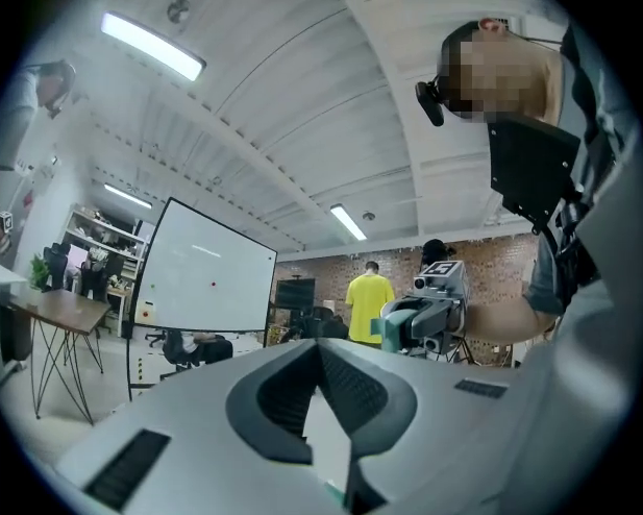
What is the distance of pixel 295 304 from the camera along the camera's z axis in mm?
3891

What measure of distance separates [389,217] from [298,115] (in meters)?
2.77

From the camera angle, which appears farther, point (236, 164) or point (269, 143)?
point (236, 164)

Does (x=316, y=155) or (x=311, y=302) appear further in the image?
(x=311, y=302)

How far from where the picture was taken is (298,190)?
270.3cm

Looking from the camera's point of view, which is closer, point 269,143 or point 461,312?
point 461,312

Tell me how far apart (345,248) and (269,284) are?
296.9cm

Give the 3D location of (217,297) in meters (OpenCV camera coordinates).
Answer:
(-0.950, 0.372, 1.262)

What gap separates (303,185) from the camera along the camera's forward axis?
2.68 meters

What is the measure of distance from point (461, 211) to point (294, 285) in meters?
4.35

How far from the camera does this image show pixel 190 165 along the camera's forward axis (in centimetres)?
211.9

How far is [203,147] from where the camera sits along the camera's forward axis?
5.966ft

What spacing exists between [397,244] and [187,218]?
4.02 m

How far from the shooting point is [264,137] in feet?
5.78

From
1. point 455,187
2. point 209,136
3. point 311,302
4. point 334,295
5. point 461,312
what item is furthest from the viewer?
point 334,295

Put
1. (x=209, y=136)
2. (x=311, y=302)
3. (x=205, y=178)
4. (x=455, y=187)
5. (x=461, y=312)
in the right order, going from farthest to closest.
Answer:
(x=311, y=302)
(x=205, y=178)
(x=455, y=187)
(x=209, y=136)
(x=461, y=312)

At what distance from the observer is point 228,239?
4.682ft

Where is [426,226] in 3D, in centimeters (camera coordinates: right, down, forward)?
(264.1, -76.0, 349.7)

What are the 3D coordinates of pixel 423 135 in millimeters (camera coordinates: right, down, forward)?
(1309, -1552, 1487)

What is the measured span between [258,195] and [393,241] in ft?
10.97

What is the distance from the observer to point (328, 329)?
2.16 meters

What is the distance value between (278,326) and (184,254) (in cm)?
365.1

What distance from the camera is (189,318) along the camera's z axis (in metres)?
1.01
